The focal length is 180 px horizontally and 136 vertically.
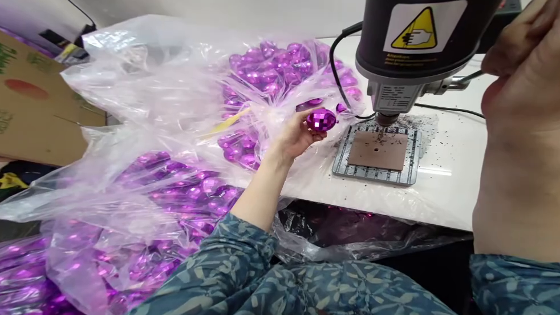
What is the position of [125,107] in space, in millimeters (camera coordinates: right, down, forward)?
(-274, -118, 387)

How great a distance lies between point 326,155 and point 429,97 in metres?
0.335

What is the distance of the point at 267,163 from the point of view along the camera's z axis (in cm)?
33.5

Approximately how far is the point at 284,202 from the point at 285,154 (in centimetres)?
16.9

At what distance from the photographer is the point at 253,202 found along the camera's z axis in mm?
328

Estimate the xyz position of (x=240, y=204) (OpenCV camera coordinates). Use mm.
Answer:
(-67, 110, 331)

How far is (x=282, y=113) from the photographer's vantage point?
40.8cm

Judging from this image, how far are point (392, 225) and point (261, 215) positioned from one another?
39.2 centimetres

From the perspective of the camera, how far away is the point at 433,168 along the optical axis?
13.00 inches

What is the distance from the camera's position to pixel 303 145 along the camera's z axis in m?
0.354

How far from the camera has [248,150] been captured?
0.485 m

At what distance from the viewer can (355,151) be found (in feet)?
1.254

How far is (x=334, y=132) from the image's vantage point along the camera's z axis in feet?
1.394

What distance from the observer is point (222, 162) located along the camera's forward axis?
1.624 feet

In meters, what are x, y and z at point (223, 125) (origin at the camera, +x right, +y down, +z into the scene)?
(-0.114, -0.087, 0.408)
